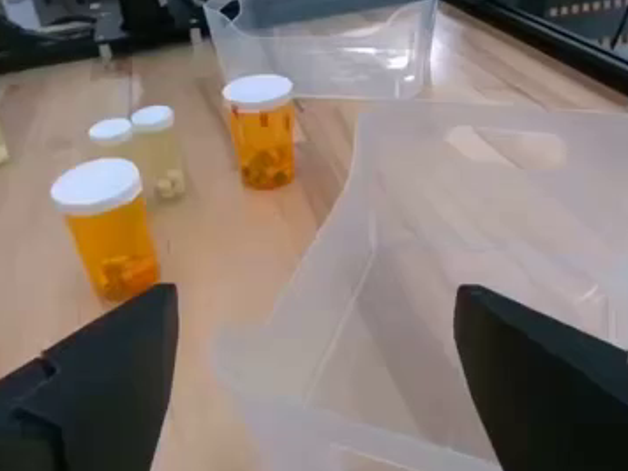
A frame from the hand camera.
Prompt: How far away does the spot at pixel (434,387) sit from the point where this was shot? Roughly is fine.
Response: Somewhere near 25 centimeters.

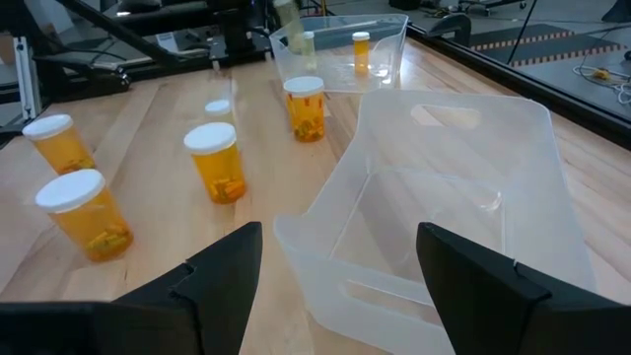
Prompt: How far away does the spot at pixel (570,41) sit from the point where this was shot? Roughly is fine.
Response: Somewhere near 301 centimeters.

